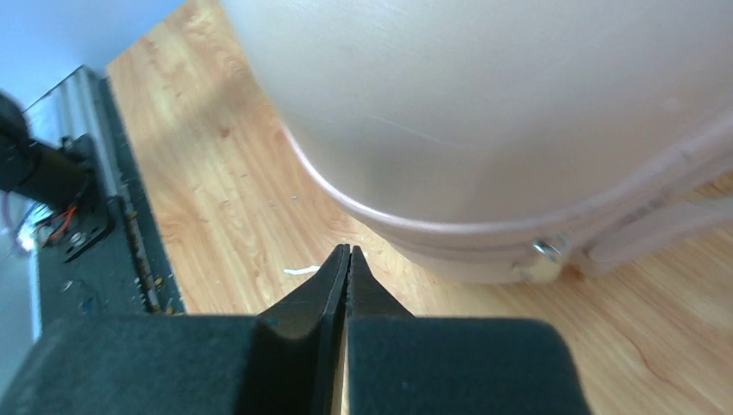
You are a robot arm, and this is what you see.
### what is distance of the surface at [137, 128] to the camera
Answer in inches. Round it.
Roughly 19in.

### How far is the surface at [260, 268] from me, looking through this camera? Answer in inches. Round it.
Roughly 13in.

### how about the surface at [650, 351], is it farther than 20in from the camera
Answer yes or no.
No.

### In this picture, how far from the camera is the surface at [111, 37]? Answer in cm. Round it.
Roughly 64cm.

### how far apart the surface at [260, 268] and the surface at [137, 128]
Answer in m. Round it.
Roughly 0.32m.

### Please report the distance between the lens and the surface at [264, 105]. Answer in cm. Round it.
Roughly 42cm.

